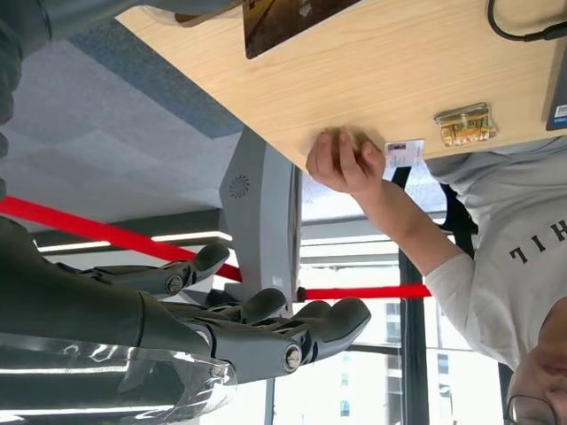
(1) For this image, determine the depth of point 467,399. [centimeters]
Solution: About 288.0 cm.
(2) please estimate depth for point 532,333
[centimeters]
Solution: About 69.4 cm.
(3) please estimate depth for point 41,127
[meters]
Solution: About 2.068 m.
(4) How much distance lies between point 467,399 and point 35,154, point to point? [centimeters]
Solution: About 351.8 cm.
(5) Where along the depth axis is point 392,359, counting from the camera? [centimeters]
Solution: About 319.5 cm.
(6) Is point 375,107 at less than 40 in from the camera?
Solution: Yes.
